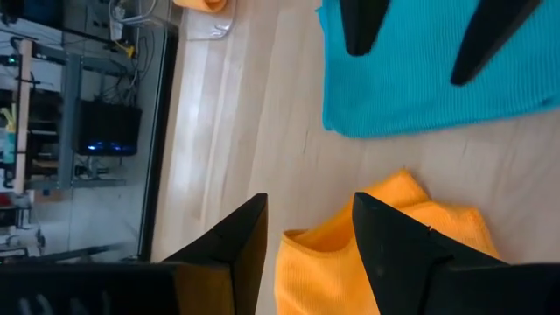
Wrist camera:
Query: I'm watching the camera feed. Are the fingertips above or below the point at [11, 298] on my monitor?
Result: above
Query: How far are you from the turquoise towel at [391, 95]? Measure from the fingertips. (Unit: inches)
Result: 6.1 in
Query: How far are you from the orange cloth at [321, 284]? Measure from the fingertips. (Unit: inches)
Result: 5.0 in
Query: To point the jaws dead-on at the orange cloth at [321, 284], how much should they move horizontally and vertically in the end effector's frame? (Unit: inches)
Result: right 0.7 in, then down 4.1 in
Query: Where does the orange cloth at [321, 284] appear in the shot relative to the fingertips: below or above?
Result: below
